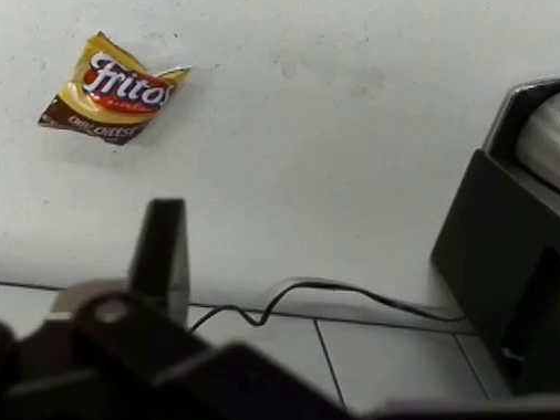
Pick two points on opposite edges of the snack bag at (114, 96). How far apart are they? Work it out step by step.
True size: about 9.2 cm
Opposite edges: (74, 71), (151, 119)
Size in pixels = sqrt((151 - 74)^2 + (119 - 71)^2) = 91 px
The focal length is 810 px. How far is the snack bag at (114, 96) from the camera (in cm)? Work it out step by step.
Depth = focal length * true size / size in pixels = 810 * 9.2 / 91 = 81.9 cm
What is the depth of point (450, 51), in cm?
89.3
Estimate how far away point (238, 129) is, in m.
0.900
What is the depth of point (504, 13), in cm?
88.1
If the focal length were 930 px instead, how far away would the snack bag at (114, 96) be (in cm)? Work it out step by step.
Depth = focal length * true size / size in pixels = 930 * 9.2 / 91 = 94.0 cm
